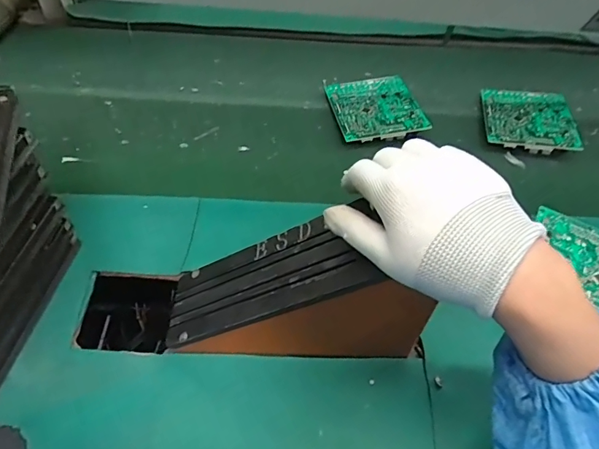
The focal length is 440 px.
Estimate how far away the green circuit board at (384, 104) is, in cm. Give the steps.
Endpoints: (324, 85), (431, 127)
Real size ~ 16.7 cm
Size in the image = sqrt((431 - 324)**2 + (127 - 85)**2) = 115 px
Depth = focal length * real size / size in the image = 440 * 16.7 / 115 = 63.9 cm
